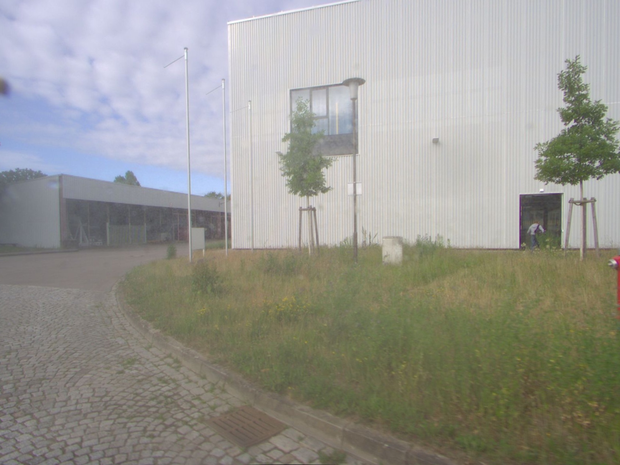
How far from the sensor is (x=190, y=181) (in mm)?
14690

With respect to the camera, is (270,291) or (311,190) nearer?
(270,291)

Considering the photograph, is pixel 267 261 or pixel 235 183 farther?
pixel 235 183

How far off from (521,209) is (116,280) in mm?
20067

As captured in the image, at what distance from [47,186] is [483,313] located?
33.0m

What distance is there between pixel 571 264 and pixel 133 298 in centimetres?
1113

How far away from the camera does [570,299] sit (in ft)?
23.0

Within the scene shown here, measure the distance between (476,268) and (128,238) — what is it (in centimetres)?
3368

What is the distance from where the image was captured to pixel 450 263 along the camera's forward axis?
38.4ft

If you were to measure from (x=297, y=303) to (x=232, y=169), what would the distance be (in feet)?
65.3

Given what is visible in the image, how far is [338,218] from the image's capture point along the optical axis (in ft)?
77.1

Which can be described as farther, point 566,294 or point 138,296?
point 138,296

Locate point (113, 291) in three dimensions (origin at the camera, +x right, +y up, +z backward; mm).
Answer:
(-5026, -1452, -9436)

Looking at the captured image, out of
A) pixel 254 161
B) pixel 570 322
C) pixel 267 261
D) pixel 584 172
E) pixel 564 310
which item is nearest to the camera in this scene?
pixel 570 322

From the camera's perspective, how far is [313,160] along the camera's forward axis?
1416 centimetres

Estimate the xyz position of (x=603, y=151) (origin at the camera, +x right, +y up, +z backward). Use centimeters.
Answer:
(839, 223, -1148)

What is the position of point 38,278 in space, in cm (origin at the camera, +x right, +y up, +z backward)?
(-843, -138, -1129)

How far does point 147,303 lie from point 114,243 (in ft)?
101

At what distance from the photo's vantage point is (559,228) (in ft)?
78.6

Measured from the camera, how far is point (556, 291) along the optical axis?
7689mm

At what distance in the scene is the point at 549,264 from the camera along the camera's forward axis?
10.4m

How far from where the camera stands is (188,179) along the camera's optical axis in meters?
14.6

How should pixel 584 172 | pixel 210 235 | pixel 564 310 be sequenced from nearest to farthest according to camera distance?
pixel 564 310 → pixel 584 172 → pixel 210 235
